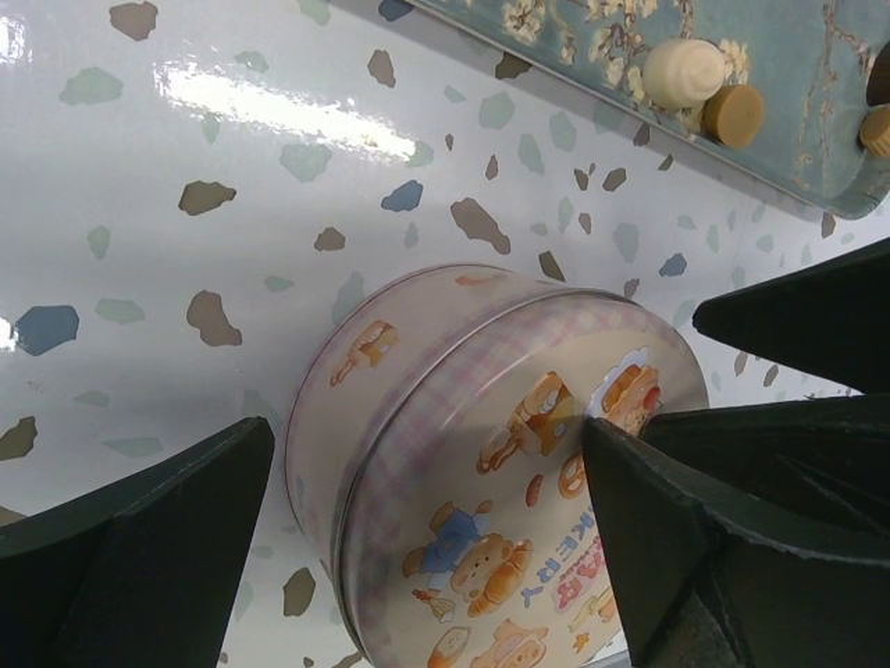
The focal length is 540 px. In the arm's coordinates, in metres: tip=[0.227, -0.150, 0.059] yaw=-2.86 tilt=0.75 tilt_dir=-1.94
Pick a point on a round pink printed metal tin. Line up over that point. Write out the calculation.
Round pink printed metal tin: at (437, 487)
Where the gripper would land: (423, 427)
Offset right in the image ≈ -0.008 m (measured in the arm's xy plane; from this camera angle, the point appears right of the landing spot)
Offset up in the image ≈ -0.005 m
Image right, in the arm's axes = (cos(yaw), sin(yaw)) = (cos(-2.86), sin(-2.86)) = (-0.961, -0.278)
Image up, in the arm's axes = (-sin(yaw), cos(yaw)) = (0.278, -0.961)
Move = offset right × image right + offset up × image up = -0.008 × (-0.961, -0.278) + (-0.005) × (0.278, -0.961) = (0.006, 0.007) m
Goal = tip + move = (0.227, -0.150) + (0.006, 0.007) = (0.233, -0.143) m
Distance to move = √(0.006² + 0.007²) = 0.009 m
Lined up already (within 0.02 m)? 0.009 < 0.02, so yes
